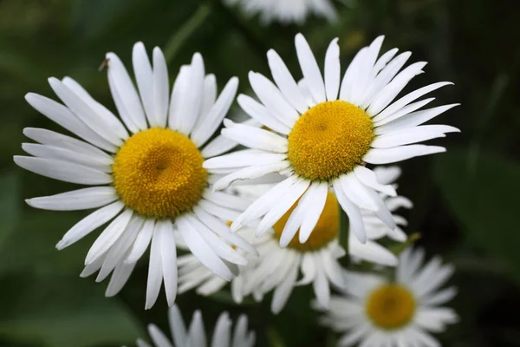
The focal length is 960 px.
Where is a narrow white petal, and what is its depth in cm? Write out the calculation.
Position in the image: (63, 171)
Opposite edges: (14, 160), (111, 180)
Span in the image = sqrt((111 - 14)**2 + (180 - 160)**2) = 99 px
True span ~ 2.0 cm
Depth = focal length * true span / span in the image = 960 * 2.0 / 99 = 19.4 cm
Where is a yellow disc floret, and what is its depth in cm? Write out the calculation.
Position in the image: (159, 173)
Opposite edges: (115, 157), (203, 188)
Span in the image = sqrt((203 - 115)**2 + (188 - 157)**2) = 93 px
True span ~ 1.9 cm
Depth = focal length * true span / span in the image = 960 * 1.9 / 93 = 19.6 cm
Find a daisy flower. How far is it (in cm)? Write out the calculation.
Position in the image: (139, 170)
Opposite edges: (107, 55), (172, 303)
Span in the image = sqrt((172 - 107)**2 + (303 - 55)**2) = 256 px
True span ~ 5.3 cm
Depth = focal length * true span / span in the image = 960 * 5.3 / 256 = 19.9 cm
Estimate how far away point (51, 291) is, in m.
0.26
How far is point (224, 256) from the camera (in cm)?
18.7
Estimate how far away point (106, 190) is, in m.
0.20
